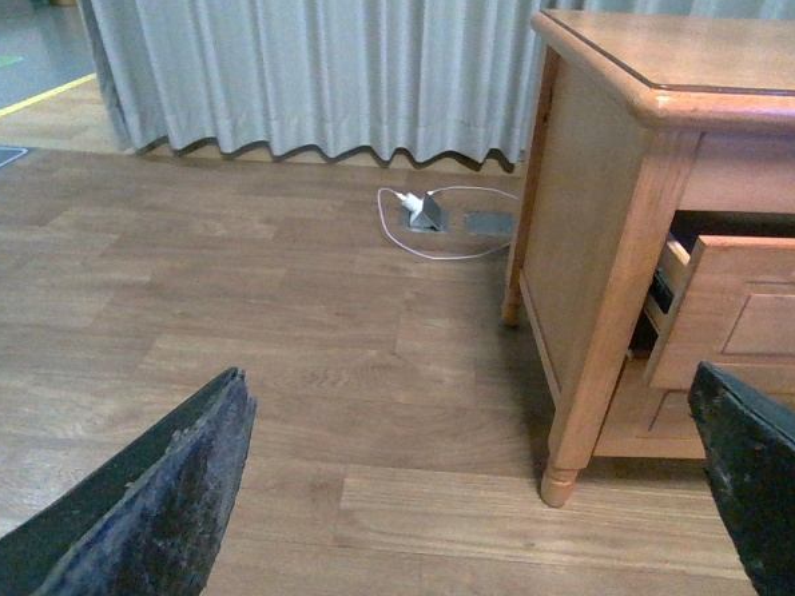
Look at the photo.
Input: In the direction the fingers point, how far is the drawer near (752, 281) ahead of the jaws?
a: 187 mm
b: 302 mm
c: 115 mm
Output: b: 302 mm
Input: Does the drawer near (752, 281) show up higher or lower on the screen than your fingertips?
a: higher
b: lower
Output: a: higher
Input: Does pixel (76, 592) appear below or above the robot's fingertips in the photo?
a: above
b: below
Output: b: below
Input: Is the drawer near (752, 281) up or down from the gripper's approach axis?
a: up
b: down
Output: b: down
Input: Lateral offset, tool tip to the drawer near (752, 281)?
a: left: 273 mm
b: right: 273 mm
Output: b: right: 273 mm
